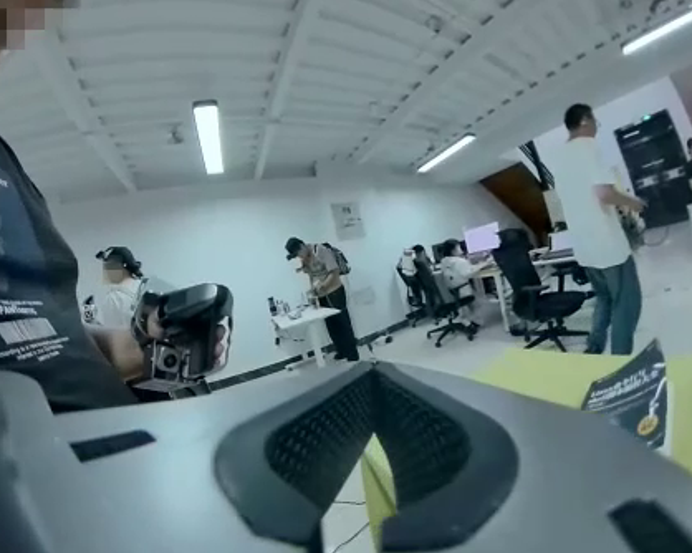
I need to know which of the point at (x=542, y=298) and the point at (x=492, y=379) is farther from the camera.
The point at (x=542, y=298).

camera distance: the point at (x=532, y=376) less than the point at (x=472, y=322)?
Yes.

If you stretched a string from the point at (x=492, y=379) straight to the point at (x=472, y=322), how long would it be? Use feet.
Roughly 8.4 ft.

